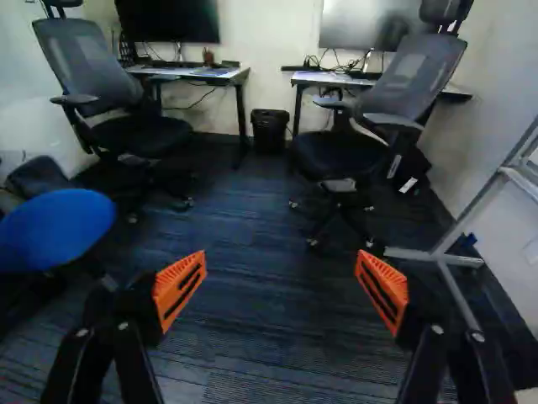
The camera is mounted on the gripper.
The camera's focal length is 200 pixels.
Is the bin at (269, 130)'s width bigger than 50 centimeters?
no
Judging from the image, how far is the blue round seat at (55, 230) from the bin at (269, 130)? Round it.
172 centimeters
